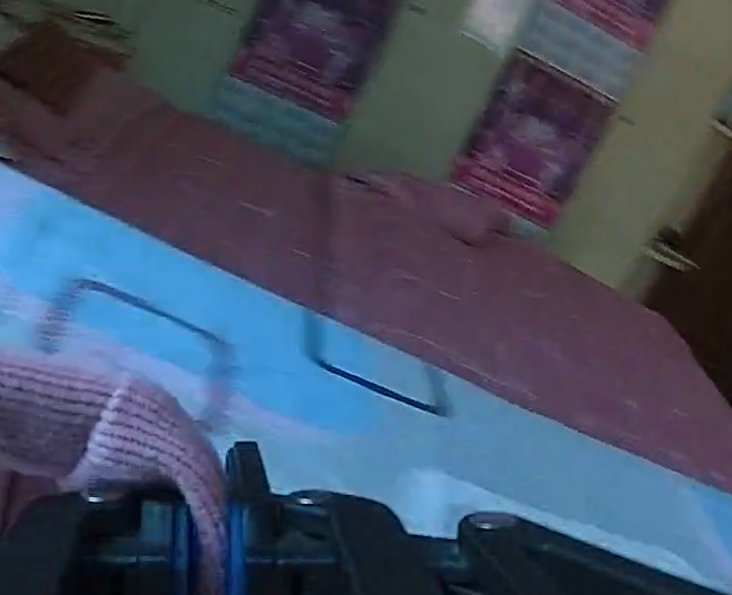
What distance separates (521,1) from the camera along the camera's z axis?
7.784 ft

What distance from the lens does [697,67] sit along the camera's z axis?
2480 millimetres

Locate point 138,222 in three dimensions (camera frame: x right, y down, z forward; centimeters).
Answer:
(-36.9, -12.1, 131.0)

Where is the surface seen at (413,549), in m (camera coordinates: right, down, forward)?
(0.006, 0.029, 0.093)

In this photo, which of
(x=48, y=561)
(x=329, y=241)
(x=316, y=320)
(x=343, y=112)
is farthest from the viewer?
(x=343, y=112)

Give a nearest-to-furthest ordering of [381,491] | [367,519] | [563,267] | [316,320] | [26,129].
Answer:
[367,519] → [381,491] → [316,320] → [26,129] → [563,267]

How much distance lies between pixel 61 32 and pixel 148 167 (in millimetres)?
398

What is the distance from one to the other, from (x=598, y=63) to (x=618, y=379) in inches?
50.78

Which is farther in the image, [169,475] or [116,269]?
[116,269]

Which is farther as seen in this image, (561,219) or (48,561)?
(561,219)

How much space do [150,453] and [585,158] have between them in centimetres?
262.5

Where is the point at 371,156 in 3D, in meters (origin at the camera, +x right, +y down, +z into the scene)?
(0.022, -0.432, 2.533)

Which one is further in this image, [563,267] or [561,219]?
[561,219]

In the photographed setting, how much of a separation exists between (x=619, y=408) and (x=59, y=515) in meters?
1.42

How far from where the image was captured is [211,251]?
133.7 centimetres

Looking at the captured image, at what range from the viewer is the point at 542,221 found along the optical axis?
2658mm

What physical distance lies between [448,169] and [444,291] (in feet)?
3.65

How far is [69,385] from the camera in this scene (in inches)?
4.64

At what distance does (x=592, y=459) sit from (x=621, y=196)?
219.3cm

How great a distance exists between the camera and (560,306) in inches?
70.36

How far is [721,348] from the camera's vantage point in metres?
3.46

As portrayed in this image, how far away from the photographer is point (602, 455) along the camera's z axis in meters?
0.63

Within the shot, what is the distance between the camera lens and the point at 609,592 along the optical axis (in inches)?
3.38
